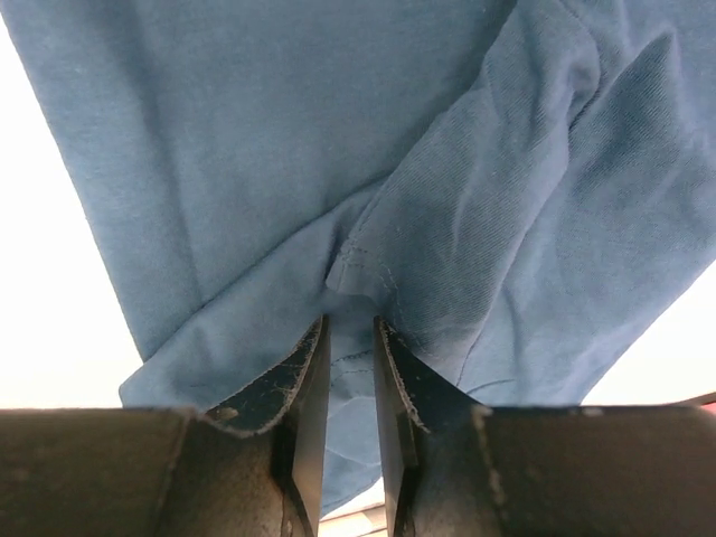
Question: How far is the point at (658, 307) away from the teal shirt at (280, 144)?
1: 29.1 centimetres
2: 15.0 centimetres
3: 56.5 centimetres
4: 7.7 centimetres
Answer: 2

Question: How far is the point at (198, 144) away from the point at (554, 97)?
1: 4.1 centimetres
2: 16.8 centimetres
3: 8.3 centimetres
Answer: 3

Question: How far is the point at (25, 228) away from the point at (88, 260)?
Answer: 1.6 centimetres

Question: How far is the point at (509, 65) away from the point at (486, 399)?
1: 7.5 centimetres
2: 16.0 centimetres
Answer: 2

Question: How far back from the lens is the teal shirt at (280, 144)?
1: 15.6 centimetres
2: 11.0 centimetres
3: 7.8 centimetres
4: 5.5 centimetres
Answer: 2

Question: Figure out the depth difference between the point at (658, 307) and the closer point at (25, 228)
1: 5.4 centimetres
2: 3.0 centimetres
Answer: 1

